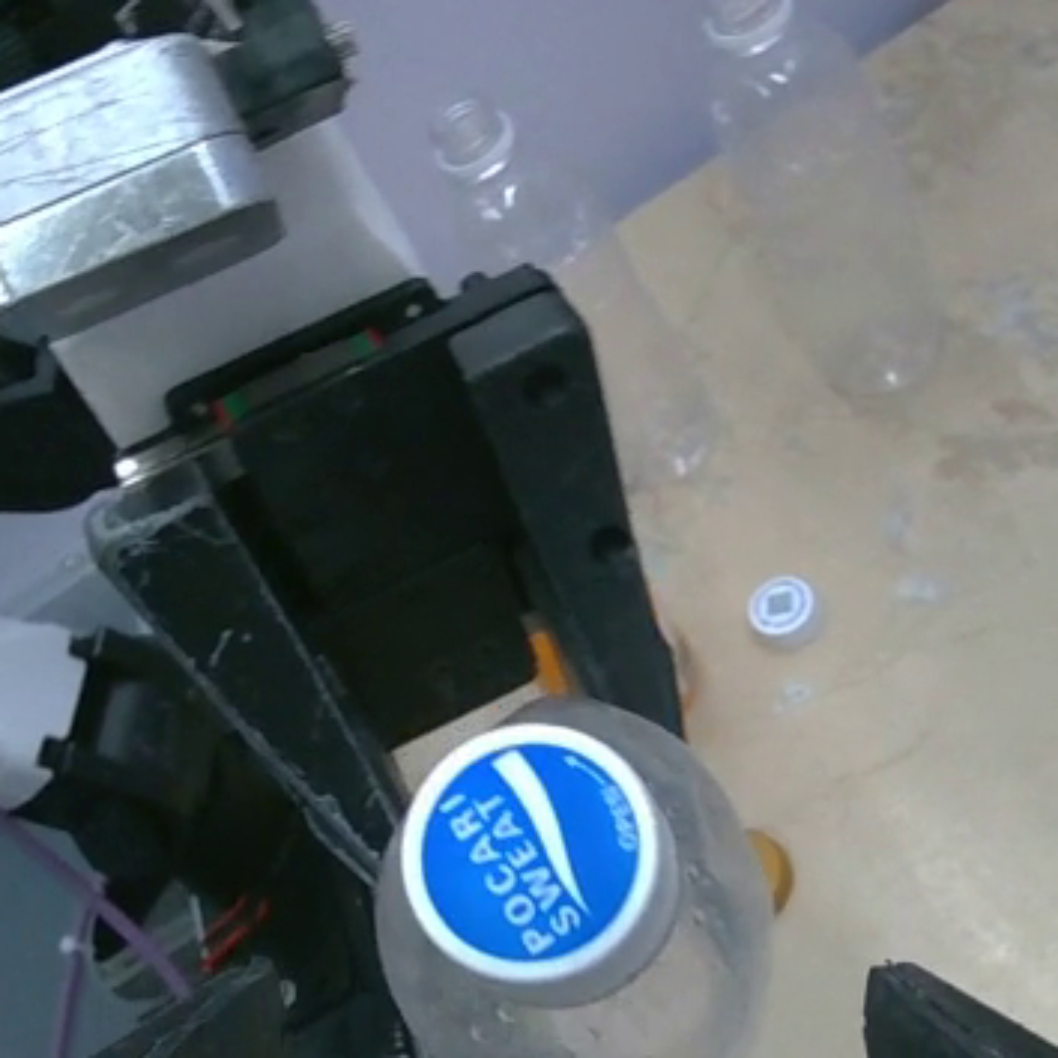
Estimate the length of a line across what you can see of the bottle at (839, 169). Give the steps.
Actual size ≈ 6.5 cm
Endpoints: (743, 202), (898, 149)
Size in pixels = √((898 - 743)² + (202 - 149)²) = 164 px
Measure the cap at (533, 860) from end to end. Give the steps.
Actual size ≈ 3.1 cm
Endpoints: (518, 724), (549, 1003)
Size in pixels = √((549 - 518)² + (1003 - 724)²) = 281 px
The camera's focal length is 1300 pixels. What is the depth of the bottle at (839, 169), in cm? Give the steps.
Depth = focal length · actual size / size in pixels = 1300 · 6.5 / 164 = 51.5 cm
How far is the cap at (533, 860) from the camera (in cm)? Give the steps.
Depth = focal length · actual size / size in pixels = 1300 · 3.1 / 281 = 14.3 cm
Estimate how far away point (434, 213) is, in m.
0.73
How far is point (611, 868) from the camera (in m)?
0.14
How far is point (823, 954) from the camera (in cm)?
49.9
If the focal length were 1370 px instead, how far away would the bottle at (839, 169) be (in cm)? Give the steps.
Depth = focal length · actual size / size in pixels = 1370 · 6.5 / 164 = 54.3 cm
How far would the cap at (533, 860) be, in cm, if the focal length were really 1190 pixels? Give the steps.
Depth = focal length · actual size / size in pixels = 1190 · 3.1 / 281 = 13.1 cm
